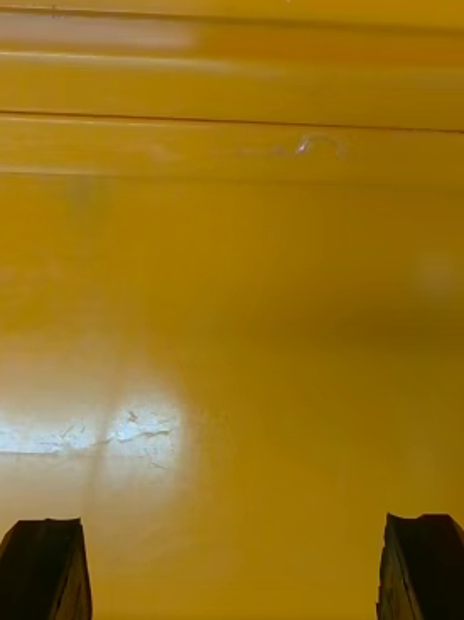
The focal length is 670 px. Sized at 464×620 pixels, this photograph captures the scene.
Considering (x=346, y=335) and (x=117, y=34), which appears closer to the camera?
(x=117, y=34)

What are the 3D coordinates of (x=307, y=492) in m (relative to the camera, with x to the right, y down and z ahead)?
(0.032, 0.076, 0.290)

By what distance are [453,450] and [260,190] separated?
0.453 feet

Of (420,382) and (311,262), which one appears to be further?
(420,382)

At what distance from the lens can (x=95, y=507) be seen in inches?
11.54

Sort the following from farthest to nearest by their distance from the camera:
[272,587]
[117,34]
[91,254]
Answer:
[272,587] → [91,254] → [117,34]

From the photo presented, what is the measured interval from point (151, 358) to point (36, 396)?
0.049 m

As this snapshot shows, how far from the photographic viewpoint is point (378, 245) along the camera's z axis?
23.8 cm

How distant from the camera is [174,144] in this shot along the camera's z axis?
157mm

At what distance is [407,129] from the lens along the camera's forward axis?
156 millimetres

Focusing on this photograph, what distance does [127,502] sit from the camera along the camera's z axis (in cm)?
29.2

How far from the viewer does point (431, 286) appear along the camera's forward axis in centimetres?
24.6

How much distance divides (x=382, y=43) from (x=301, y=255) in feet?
0.267

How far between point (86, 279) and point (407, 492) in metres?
0.161

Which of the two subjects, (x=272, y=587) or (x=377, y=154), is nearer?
(x=377, y=154)

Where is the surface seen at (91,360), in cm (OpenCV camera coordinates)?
(-5.4, 1.9, 26.0)

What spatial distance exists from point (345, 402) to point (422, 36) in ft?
0.464

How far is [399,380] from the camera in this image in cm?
26.5

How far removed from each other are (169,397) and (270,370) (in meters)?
0.041

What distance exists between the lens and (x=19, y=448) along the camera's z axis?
279 mm

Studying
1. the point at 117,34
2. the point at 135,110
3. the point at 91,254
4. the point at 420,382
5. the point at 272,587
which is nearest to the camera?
the point at 135,110

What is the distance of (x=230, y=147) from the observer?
0.516 ft

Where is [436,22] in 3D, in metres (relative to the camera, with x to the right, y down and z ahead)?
(0.066, -0.092, 0.202)
